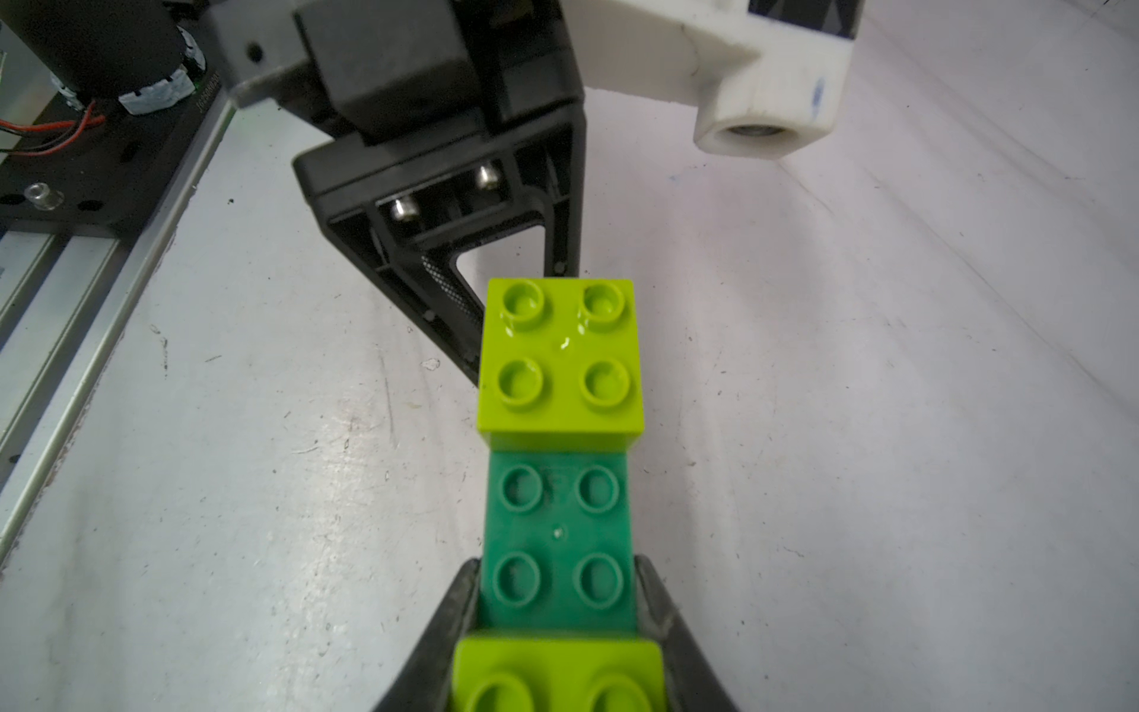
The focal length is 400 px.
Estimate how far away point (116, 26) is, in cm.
18.6
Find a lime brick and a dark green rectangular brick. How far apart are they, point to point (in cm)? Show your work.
Lime brick: at (559, 372), depth: about 7.8 cm
Dark green rectangular brick: at (559, 532), depth: about 7.7 cm
Gap in the image plane: about 2.9 cm
Depth gap = 7.8 - 7.7 = 0.1 cm
Distance = sqrt(gap in the image plane^2 + depth gap^2) = sqrt(2.9^2 + 0.1^2) = 2.9 cm
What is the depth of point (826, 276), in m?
0.221
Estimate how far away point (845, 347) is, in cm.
20.3
